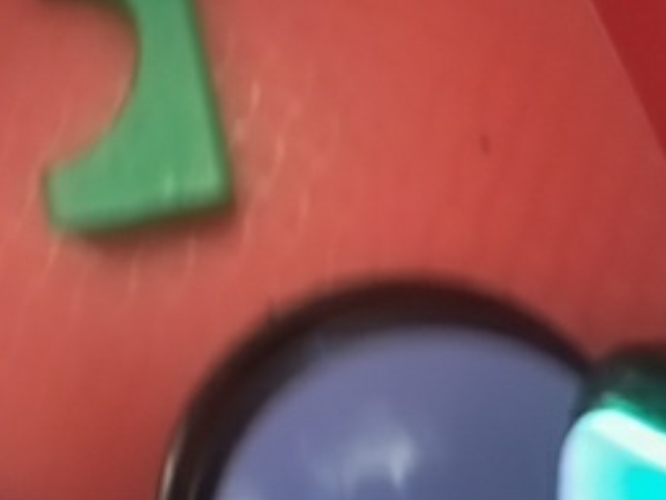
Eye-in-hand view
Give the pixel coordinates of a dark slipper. not in this picture
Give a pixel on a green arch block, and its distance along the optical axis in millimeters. <172, 58>, 131 mm
